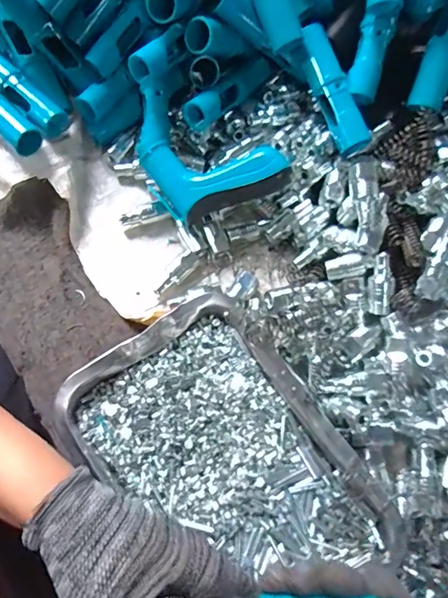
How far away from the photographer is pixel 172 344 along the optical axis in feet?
1.31

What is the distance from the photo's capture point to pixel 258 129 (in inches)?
18.64

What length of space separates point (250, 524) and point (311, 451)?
7.6 cm

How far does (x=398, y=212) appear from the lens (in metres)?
0.43

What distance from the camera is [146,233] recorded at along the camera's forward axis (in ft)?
1.51

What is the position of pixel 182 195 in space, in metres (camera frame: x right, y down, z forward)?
(-0.040, -0.097, 0.425)

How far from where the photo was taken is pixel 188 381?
39.4 cm

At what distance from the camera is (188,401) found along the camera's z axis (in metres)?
0.39

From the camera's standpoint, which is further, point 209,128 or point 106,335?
point 209,128

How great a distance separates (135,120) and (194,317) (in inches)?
9.43

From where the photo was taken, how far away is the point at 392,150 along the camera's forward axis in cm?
44.1

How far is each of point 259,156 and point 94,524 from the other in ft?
1.05

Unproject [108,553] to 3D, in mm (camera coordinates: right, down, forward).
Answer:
(-59, 128, 228)

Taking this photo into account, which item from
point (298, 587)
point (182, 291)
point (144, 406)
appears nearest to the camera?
point (298, 587)

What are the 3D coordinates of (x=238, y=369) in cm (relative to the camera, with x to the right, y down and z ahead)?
(1.1, 6.1, 39.9)

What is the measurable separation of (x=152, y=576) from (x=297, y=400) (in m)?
0.19

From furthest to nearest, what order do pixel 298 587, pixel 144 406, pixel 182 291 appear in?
pixel 182 291 → pixel 144 406 → pixel 298 587

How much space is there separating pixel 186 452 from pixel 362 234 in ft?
0.78

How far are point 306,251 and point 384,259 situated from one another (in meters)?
0.07

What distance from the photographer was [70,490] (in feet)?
0.79

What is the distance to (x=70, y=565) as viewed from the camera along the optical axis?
0.22m

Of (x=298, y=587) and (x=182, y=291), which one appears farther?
(x=182, y=291)
